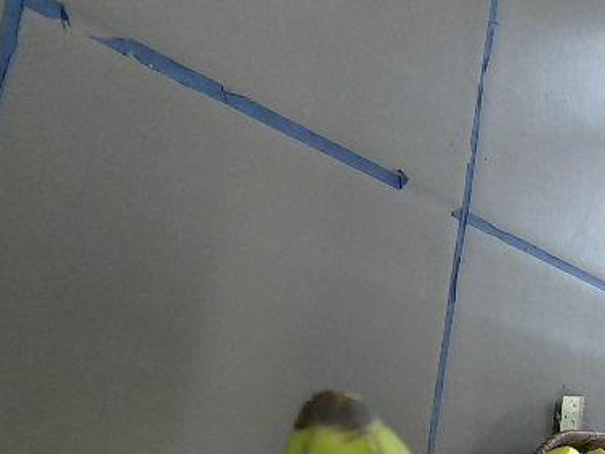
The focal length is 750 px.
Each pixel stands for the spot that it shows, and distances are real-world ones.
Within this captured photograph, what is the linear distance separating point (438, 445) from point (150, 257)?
32.0 cm

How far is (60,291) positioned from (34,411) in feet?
0.192

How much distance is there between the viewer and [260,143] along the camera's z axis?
0.465 meters

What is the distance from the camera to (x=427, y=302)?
59.2cm

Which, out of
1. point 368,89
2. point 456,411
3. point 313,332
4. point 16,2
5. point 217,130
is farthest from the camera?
point 456,411

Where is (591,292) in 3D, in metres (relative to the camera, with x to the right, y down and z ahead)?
(0.324, 0.074, 0.824)

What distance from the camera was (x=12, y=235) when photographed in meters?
0.351

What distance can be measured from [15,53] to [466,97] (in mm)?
390

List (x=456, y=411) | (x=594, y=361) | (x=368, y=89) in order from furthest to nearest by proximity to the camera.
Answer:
(x=594, y=361), (x=456, y=411), (x=368, y=89)

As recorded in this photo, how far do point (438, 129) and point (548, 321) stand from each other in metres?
0.263

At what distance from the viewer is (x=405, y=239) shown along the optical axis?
1.875ft

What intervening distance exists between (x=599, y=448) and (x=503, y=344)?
0.185 metres

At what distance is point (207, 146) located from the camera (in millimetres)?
435

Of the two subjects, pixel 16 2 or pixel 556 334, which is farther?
pixel 556 334

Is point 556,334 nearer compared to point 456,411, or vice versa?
point 456,411

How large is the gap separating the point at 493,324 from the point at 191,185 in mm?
355

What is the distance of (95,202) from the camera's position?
1.255 feet

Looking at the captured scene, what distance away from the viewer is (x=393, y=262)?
56.1 cm

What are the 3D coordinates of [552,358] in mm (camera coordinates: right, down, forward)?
(258, 135, 753)

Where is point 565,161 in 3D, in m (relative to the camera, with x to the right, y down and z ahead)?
(0.274, -0.068, 0.775)

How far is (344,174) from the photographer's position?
1.706ft

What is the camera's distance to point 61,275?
0.368 meters

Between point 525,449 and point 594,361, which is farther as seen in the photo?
point 594,361
